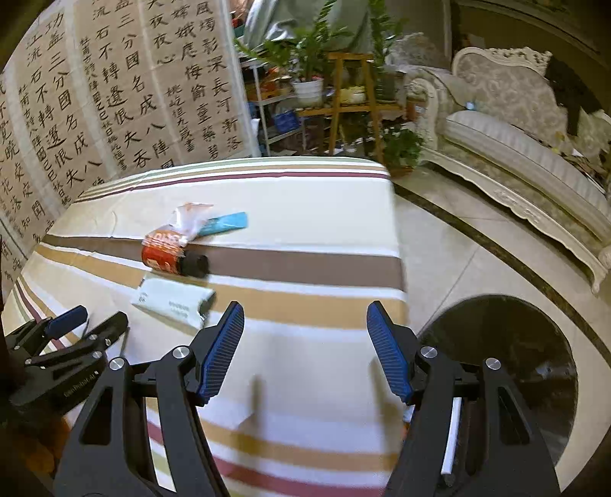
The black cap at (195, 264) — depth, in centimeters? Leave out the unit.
17.0
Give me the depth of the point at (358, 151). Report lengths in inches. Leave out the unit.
49.5
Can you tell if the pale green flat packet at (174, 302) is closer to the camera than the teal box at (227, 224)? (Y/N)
Y
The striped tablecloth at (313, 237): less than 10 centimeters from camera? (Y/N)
N
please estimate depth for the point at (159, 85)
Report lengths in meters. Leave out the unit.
0.602
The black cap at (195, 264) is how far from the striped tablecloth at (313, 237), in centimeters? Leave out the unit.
10.0
